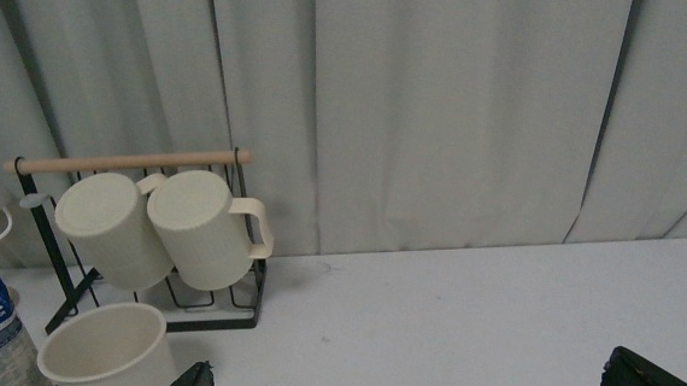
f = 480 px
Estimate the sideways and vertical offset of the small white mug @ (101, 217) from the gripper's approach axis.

0.229 metres left, then 0.112 metres down

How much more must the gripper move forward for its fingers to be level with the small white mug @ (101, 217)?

0.306 metres

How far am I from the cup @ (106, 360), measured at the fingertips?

0.400 metres

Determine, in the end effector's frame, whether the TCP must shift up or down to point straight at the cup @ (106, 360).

down

